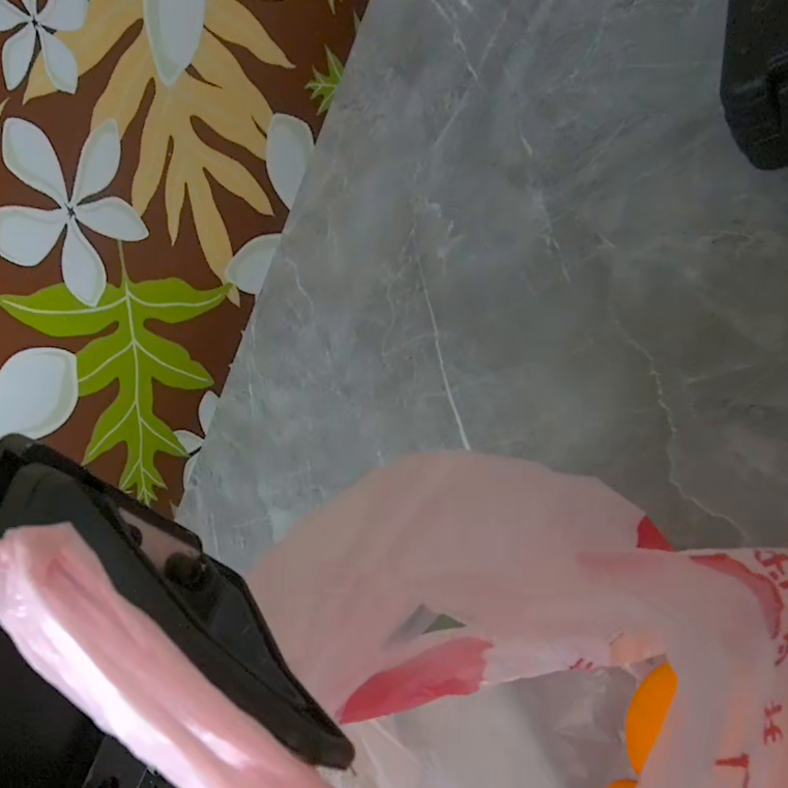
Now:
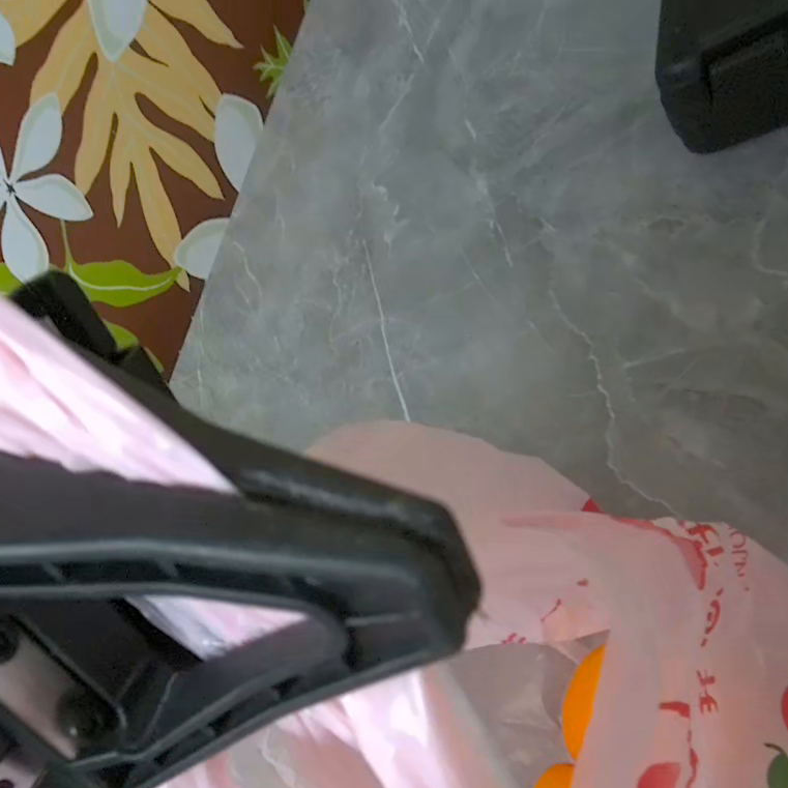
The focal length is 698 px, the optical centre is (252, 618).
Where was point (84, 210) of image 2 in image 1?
[140, 231]
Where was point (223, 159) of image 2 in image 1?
[274, 177]
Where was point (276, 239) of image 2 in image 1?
[328, 255]
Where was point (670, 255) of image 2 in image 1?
[734, 270]
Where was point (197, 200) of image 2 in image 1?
[248, 217]
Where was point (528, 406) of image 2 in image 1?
[587, 421]
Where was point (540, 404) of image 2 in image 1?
[598, 419]
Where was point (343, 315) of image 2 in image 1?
[396, 330]
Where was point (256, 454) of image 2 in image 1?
moved
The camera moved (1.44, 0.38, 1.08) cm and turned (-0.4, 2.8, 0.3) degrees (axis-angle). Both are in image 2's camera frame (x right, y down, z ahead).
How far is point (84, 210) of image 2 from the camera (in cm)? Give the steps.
Same point in image 1: (140, 231)
Lens distortion: small, but non-square pixels can throw off triangulation
Depth ~ 65.4 cm
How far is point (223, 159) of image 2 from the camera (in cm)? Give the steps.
Same point in image 1: (274, 177)
Lens distortion: small, but non-square pixels can throw off triangulation
Depth ~ 71.8 cm
